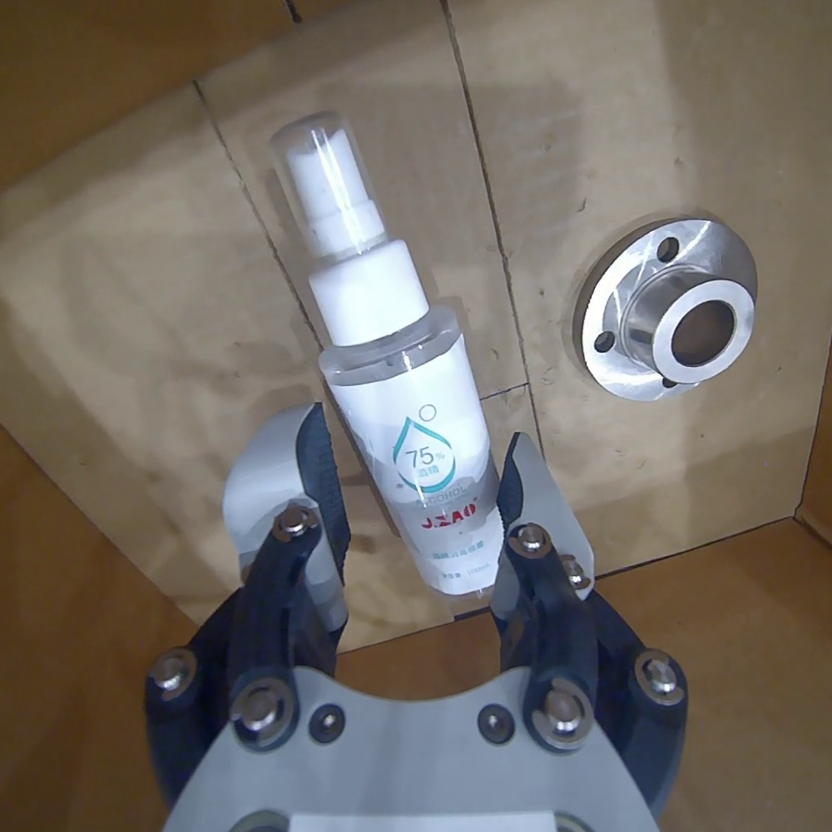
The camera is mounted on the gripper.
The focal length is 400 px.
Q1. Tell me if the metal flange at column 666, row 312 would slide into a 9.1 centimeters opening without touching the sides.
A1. yes

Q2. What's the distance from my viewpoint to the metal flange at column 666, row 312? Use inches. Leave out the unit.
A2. 4.8

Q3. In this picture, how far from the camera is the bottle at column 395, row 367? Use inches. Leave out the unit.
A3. 4.1

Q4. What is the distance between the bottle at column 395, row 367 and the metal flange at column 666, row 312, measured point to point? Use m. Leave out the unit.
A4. 0.088

